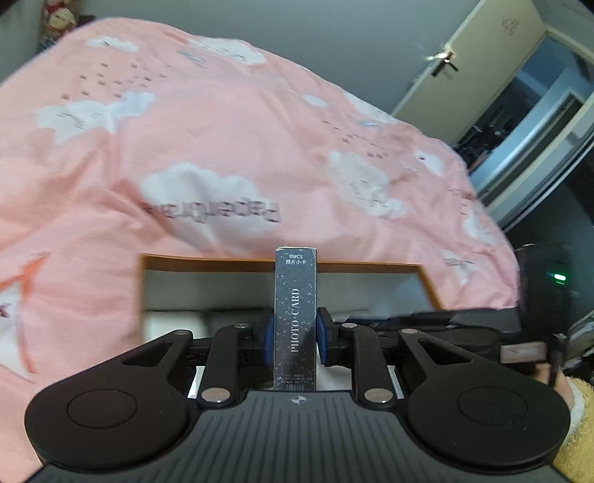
| sensor-to-point at <114, 168> distance | 247 mm. |
| the point at <325, 467> camera distance | 40 mm. |
| nearest pick (the point at <82, 136>, the point at <81, 250>) | The point at <81, 250>. |
| lens-to-point at <165, 367> distance | 67 mm. |
| depth offset the point at <227, 353> relative to the point at <460, 444> | 41 mm. |
